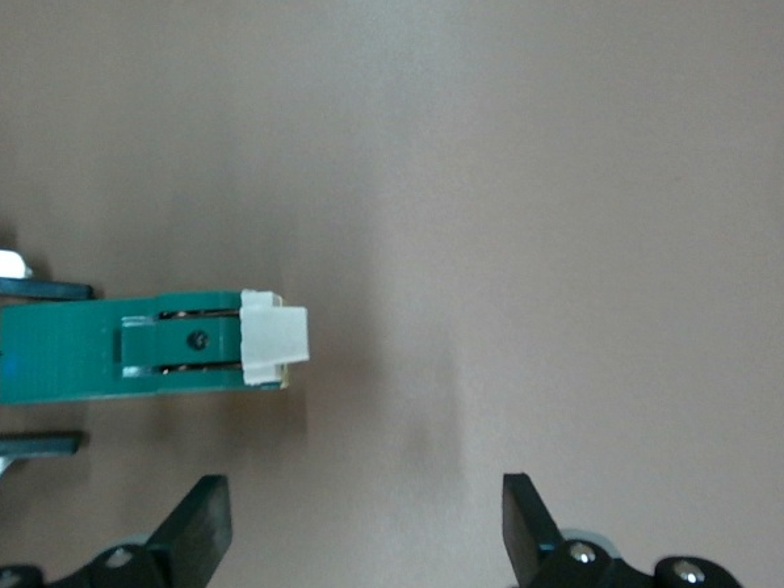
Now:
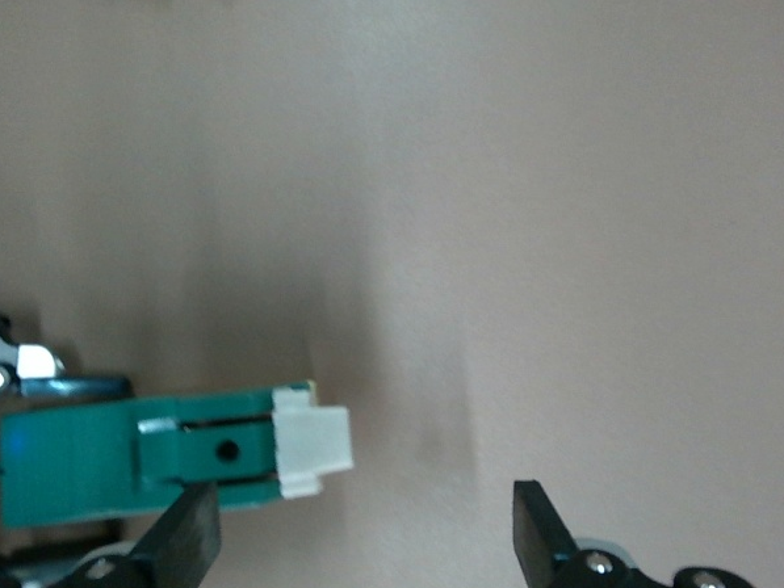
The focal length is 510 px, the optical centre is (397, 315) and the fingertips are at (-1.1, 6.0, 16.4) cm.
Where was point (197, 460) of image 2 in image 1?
[171, 347]
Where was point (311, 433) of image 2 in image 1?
[274, 329]
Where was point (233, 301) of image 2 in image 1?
[214, 226]
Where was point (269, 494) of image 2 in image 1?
[233, 381]
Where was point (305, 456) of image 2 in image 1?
[267, 348]
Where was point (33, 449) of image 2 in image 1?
[27, 338]
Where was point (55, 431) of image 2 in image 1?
[47, 322]
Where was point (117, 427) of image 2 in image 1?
[102, 321]
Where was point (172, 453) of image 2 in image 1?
[150, 343]
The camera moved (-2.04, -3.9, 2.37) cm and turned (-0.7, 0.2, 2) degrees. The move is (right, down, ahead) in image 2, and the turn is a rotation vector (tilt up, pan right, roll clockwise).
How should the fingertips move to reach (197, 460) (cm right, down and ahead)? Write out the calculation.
Match in image 1: (171, 347)
Lens distortion: small
Corrected for the turn = (171, 347) rotated by (0.7, -0.2, -2) degrees = (170, 349)
Shift in y = 349 - 460 = -111 px
Pixels from centre = 349 - 315 = 34 px
Depth = (focal length × move down - pixels from centre × move ahead) / shift = (510 × (-3.9) - 34 × 2.37) / (-111) = (-1989 - 80.58) / (-111) = -2069.58 / (-111) = 18.6 cm
Right of the camera = (x - centre x) × depth / focal length = (197 - 397) × 18.6 / 510 = -7.3 cm
Down from the camera = (y - centre y) × depth / focal length = (460 - 315) × 18.6 / 510 = 5.3 cm
Offset = (right, down, depth) - fingertips = (-7.3, 5.3, 18.6) - (-1.1, 6.0, 16.4) = (-6.2, -0.7, 2.2) cm
Would closing now pinch that exact spot? no
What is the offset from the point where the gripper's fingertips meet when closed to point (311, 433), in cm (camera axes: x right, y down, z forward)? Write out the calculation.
Match in image 1: (274, 329)
Lens distortion: small
Corrected for the turn = (274, 329) rotated by (0.7, -0.2, -2) degrees = (273, 327)
Shift in y = 327 - 433 = -106 px
Pixels from centre = 327 - 315 = 12 px
Depth = (focal length × move down - pixels from centre × move ahead) / shift = (510 × (-3.9) - 12 × 2.37) / (-106) = (-1989 - 28.44) / (-106) = -2017.44 / (-106) = 19.0 cm
Right of the camera = (x - centre x) × depth / focal length = (311 - 397) × 19.0 / 510 = -3.2 cm
Down from the camera = (y - centre y) × depth / focal length = (433 - 315) × 19.0 / 510 = 4.4 cm
Offset = (right, down, depth) - fingertips = (-3.2, 4.4, 19.0) - (-1.1, 6.0, 16.4) = (-2.1, -1.6, 2.6) cm
Would closing now pinch that exact spot? no
